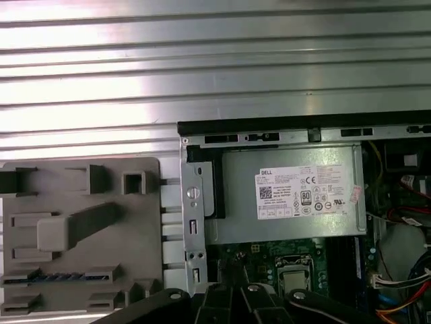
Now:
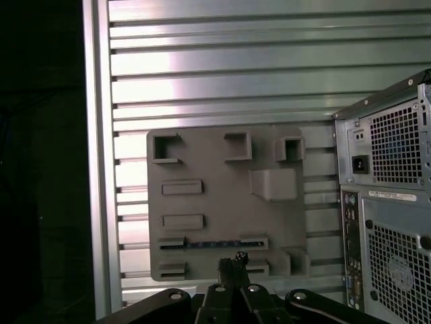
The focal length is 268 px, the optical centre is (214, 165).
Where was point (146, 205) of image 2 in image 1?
[1, 236]
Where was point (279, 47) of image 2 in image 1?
[137, 77]
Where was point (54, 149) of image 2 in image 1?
hidden
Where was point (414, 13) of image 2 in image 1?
[276, 41]
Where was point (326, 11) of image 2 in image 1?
[187, 39]
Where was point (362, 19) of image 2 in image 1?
[223, 47]
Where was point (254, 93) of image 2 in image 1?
[110, 124]
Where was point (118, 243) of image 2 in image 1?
out of view
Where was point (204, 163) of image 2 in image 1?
[58, 195]
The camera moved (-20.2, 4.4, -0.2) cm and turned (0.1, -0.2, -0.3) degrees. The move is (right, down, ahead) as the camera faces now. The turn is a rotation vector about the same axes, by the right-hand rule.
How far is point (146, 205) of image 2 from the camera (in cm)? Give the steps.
In image 1: (1, 236)
Lens distortion: small
Corrected for the turn = (1, 236) rotated by (-0.1, 0.2, 0.3) degrees = (2, 235)
Disparity in x = 2 − 146 = -144 px
Pixels from centre = 2 − 214 = -212 px
Depth = (focal length × move right − pixels from centre × move ahead) / disparity = (268 × (-20.2) − (-212) × (-0.2)) / (-144) = (-5413.6 − 42.4) / (-144) = -5456 / (-144) = 37.9 cm
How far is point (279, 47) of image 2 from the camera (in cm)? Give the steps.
In image 1: (137, 77)
Lens distortion: small
Corrected for the turn = (137, 77) rotated by (-0.1, 0.2, 0.3) degrees = (139, 77)
Disparity in x = 139 − 279 = -140 px
Pixels from centre = 139 − 214 = -75 px
Depth = (focal length × move right − pixels from centre × move ahead) / disparity = (268 × (-20.2) − (-75) × (-0.2)) / (-140) = (-5413.6 − 15) / (-140) = -5428.6 / (-140) = 38.8 cm
